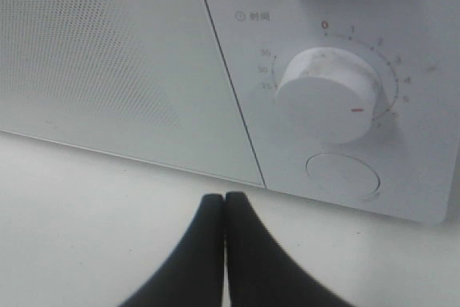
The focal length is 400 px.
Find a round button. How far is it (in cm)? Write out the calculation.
Pixel: (343, 174)
Opposite edges: (306, 165), (379, 182)
Span in pixels = sqrt((379 - 306)^2 + (182 - 165)^2) = 75 px
True span ≈ 3.6 cm
Depth = focal length * true span / span in pixels = 400 * 3.6 / 75 = 19.2 cm
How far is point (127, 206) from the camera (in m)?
0.282
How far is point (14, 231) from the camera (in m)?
0.291
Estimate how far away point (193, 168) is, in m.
0.262
